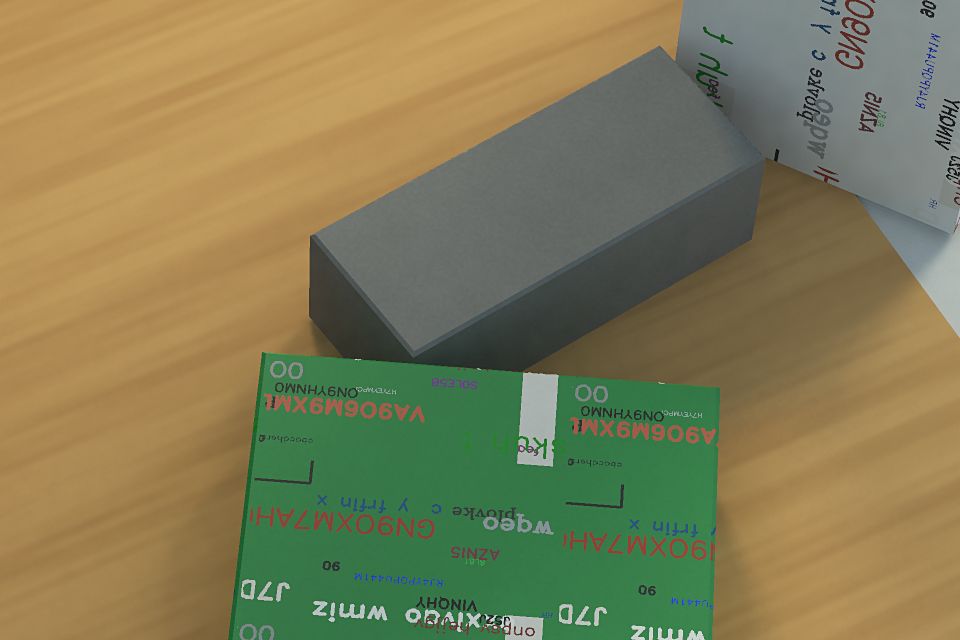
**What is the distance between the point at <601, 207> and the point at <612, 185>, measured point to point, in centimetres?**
~0.6 cm

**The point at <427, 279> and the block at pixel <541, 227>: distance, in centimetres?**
~2.4 cm

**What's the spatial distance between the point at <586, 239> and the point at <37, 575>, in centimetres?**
~11.8 cm

